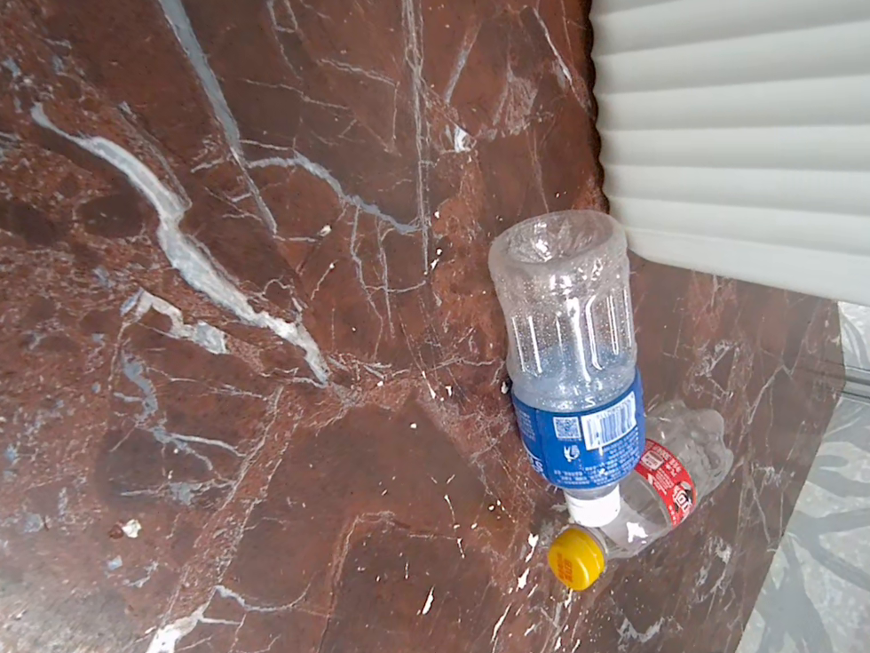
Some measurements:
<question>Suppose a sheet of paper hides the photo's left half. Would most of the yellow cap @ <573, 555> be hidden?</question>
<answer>No.</answer>
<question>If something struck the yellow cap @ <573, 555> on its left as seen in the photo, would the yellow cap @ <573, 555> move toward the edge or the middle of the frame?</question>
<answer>The edge.</answer>
